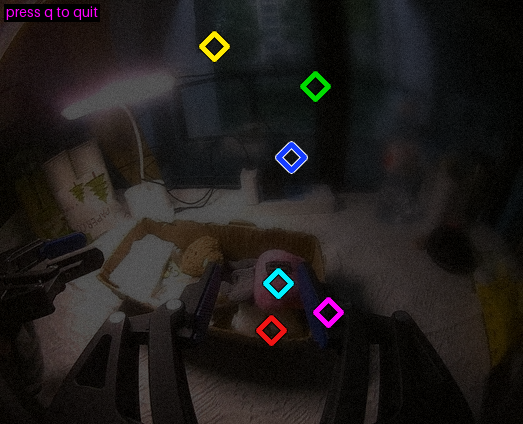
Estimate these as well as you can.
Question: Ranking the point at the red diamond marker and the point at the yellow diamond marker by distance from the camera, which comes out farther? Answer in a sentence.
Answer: Comparing the point at the red diamond marker with the point at the yellow diamond marker, the object at greater depth is the point at the yellow diamond marker.

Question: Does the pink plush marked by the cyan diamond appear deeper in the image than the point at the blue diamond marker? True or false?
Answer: False

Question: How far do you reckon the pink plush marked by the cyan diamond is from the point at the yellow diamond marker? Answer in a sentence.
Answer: The distance from the pink plush marked by the cyan diamond to the point at the yellow diamond marker is 52.9 cm.

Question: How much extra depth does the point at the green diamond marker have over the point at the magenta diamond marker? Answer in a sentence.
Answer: The depth gap between the point at the magenta diamond marker and the farther point at the green diamond marker is 32.6 cm.

